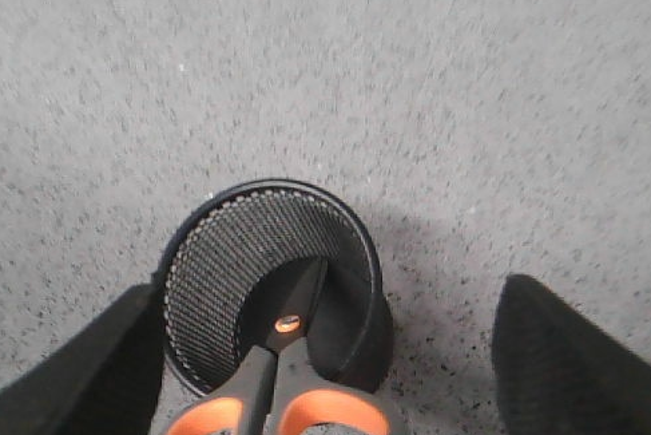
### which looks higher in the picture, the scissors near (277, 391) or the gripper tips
In the picture, the gripper tips appear higher than the scissors near (277, 391).

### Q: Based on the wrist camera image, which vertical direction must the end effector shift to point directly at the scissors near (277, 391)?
Head down to aim at the scissors near (277, 391).

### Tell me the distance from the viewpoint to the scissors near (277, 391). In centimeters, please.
About 18.2 cm.

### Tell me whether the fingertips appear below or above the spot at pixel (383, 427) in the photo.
The fingertips appear above the spot at pixel (383, 427) in the photo.

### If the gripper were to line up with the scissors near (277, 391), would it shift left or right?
Confirmed: left.

